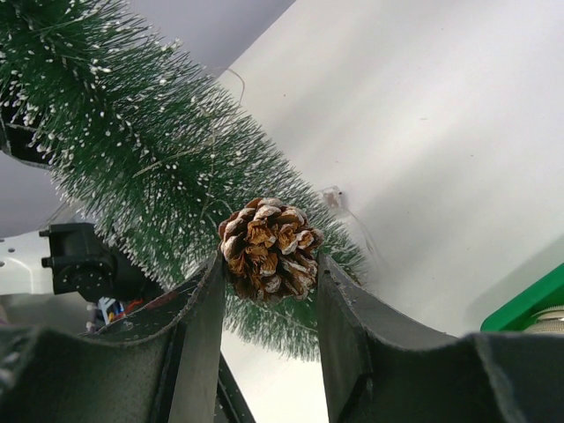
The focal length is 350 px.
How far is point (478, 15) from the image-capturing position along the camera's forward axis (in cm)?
44.1

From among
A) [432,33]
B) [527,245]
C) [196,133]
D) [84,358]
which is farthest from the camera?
[432,33]

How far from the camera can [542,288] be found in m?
0.26

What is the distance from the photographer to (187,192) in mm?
163

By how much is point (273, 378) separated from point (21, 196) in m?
0.61

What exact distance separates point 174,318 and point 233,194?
0.10 metres

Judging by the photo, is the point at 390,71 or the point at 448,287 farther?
the point at 390,71

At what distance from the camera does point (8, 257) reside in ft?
1.27

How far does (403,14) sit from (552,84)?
22.9 cm

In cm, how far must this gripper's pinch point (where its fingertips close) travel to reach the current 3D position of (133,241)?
7.1

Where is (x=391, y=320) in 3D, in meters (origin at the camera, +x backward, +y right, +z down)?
(-0.078, 0.025, 0.024)

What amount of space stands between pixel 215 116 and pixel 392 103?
13.89 inches

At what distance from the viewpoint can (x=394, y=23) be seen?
49.8cm

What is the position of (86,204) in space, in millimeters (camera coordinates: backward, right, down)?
(-158, -90, -5)

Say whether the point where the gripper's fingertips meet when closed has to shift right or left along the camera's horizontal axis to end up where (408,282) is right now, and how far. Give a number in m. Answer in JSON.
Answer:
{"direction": "right", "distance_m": 0.137}

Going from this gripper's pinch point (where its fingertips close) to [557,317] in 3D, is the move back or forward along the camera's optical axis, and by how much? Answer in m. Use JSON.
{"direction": "forward", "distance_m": 0.097}

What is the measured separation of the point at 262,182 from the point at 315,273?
70 mm

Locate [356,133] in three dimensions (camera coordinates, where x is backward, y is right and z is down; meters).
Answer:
(-0.459, 0.099, -0.108)

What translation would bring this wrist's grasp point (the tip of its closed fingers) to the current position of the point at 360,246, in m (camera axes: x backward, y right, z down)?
(-0.252, 0.095, 0.017)

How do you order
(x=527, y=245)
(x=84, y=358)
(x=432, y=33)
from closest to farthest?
(x=84, y=358), (x=527, y=245), (x=432, y=33)

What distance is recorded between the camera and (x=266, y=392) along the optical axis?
390 mm

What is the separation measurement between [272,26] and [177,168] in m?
0.57

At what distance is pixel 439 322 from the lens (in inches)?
13.26

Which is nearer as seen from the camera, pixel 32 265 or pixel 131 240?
pixel 131 240

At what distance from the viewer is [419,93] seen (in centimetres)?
43.8

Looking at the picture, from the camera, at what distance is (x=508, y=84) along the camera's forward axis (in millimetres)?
390

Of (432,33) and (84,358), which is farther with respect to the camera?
(432,33)
